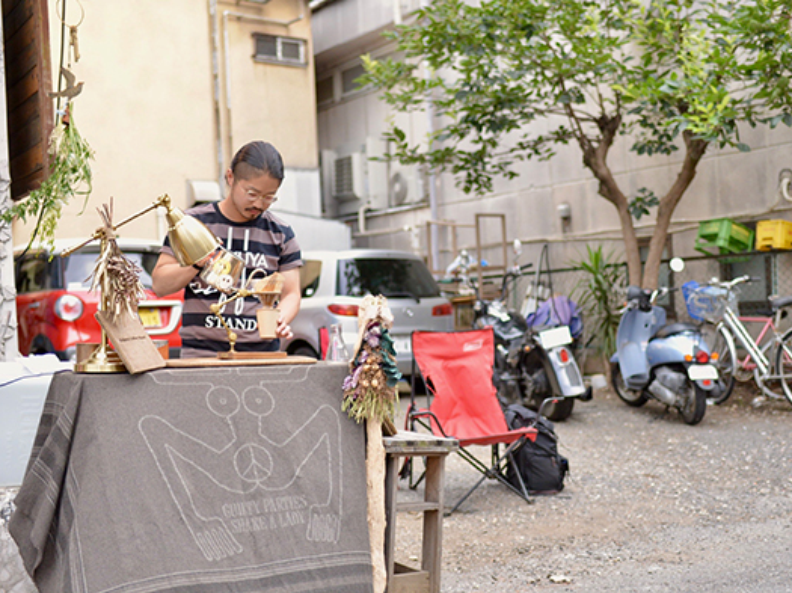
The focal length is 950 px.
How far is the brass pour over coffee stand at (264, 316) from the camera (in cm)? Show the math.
Edges: (250, 279), (250, 359)
Physical size ≈ 27.1 cm
Size in the image = 359 − 279 = 80 px
Distance = focal length × physical size / size in the image = 950 × 27.1 / 80 = 321.8 cm
